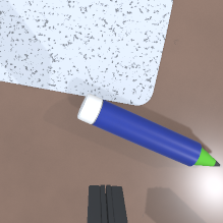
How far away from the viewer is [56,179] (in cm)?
24.8

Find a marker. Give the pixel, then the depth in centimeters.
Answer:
[144,132], 22.0 centimeters

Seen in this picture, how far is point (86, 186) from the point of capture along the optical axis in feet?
0.82

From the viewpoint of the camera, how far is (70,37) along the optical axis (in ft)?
0.71

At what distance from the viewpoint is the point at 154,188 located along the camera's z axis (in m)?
0.26
